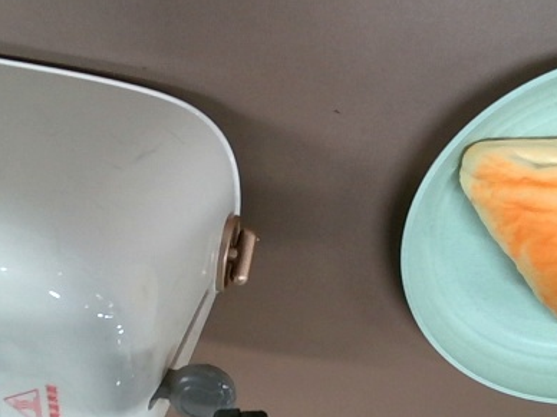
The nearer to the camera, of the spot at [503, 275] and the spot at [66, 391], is the spot at [66, 391].
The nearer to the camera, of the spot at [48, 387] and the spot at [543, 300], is the spot at [48, 387].
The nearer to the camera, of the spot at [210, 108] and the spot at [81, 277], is the spot at [81, 277].
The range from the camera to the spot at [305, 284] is thirty-three centimetres.
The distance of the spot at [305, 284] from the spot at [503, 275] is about eleven centimetres.
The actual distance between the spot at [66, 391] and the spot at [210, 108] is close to seventeen centimetres.
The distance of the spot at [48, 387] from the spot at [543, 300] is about twenty-three centimetres.
